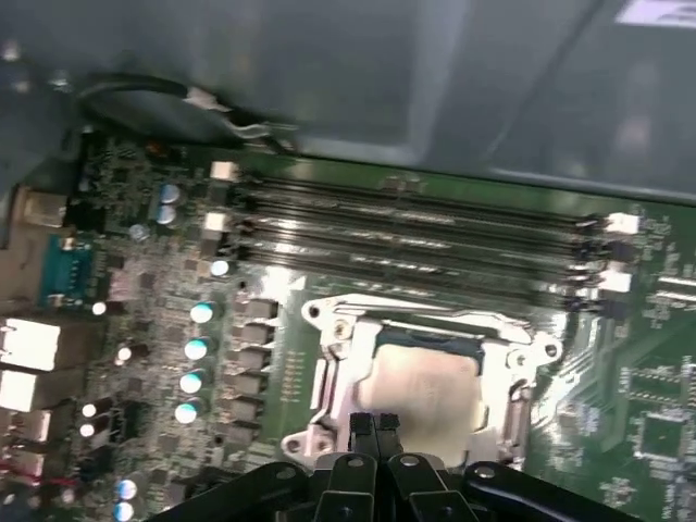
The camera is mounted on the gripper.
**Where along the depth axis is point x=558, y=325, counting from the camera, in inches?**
6.6in

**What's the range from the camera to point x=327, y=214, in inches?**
7.0in

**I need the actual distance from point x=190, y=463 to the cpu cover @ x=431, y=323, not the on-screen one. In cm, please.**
11.7cm

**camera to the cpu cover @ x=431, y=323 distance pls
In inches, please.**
6.7in

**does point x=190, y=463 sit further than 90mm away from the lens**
Yes

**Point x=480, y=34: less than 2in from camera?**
No

